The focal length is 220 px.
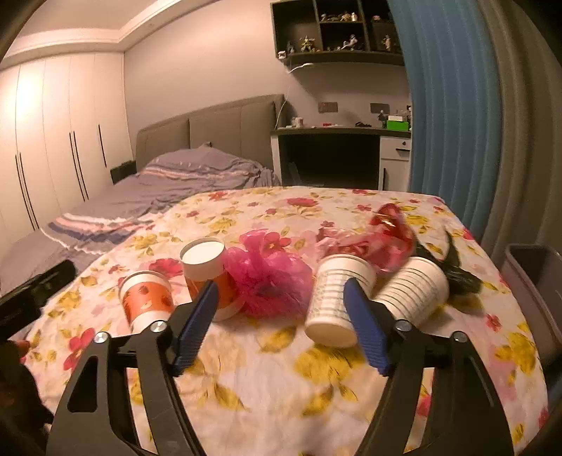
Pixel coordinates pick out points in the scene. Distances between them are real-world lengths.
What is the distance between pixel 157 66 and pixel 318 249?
292.1cm

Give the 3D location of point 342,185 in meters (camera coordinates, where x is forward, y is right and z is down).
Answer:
(1.623, 0.494, -0.342)

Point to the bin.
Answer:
[537,291]

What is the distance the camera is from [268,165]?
1667mm

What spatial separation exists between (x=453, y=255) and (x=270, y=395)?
266 millimetres

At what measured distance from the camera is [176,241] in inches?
16.63

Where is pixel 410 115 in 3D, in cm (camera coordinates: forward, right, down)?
(130.5, 102.5, -89.1)

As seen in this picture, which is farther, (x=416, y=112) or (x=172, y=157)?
(x=172, y=157)

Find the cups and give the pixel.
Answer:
(339, 298)

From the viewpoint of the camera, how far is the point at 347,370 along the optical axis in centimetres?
16.5

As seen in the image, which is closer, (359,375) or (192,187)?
(359,375)

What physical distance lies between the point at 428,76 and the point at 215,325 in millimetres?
1226

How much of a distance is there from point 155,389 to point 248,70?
2228 millimetres

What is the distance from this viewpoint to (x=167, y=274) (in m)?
0.319

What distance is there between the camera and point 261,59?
5.092ft

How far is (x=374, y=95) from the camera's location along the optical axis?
58.34 inches

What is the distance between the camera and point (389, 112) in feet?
4.974

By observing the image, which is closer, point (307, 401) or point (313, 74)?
point (307, 401)

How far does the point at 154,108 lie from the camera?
2.033 m
